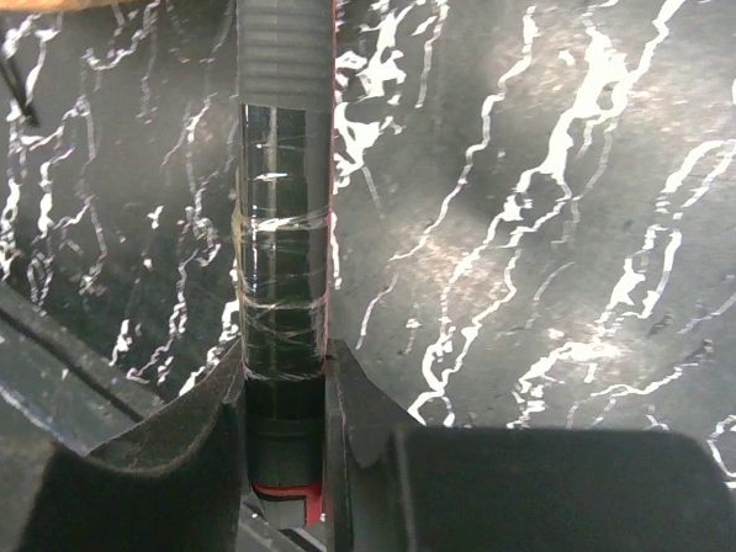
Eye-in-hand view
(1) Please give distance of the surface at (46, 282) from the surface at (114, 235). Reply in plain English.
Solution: The 3D distance between the surface at (46, 282) and the surface at (114, 235) comes to 86 millimeters.
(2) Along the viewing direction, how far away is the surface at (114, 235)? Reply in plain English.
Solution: The surface at (114, 235) lies at roughly 360 millimeters from the camera.
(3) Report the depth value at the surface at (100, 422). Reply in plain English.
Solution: From the lens, the surface at (100, 422) is about 413 millimeters away.
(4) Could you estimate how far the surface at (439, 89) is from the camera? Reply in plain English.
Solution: The distance between the camera and the surface at (439, 89) comes out to 273 millimeters.
